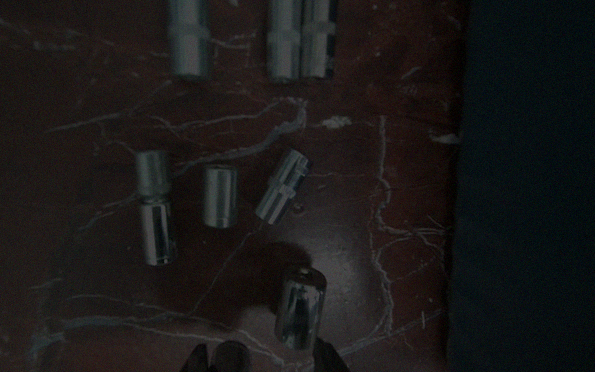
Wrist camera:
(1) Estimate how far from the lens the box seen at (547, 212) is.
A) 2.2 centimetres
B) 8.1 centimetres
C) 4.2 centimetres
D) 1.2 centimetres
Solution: B
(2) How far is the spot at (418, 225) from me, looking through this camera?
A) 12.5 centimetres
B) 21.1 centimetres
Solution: A
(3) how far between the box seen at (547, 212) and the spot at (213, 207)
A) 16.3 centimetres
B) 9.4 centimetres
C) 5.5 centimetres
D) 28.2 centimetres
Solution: B
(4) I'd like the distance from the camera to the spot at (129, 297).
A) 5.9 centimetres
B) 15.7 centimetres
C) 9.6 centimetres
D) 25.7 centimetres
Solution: C
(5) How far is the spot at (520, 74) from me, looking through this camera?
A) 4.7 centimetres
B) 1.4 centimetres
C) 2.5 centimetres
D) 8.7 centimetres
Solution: D
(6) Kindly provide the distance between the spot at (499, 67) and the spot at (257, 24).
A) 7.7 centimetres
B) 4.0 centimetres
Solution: A
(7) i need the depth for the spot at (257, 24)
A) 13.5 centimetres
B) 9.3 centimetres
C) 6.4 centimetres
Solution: B
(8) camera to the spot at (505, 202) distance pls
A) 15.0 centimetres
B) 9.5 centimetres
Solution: B
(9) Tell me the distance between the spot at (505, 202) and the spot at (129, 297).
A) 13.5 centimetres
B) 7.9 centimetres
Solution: A
